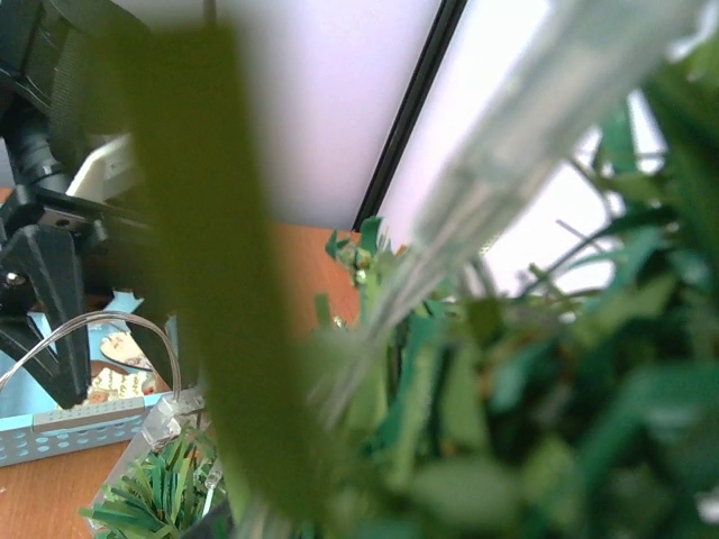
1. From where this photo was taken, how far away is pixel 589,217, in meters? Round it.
About 0.47 m.
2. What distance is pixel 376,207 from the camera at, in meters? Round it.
About 0.91 m.
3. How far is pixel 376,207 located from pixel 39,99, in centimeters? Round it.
About 70 cm.
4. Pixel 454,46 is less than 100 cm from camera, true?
Yep.
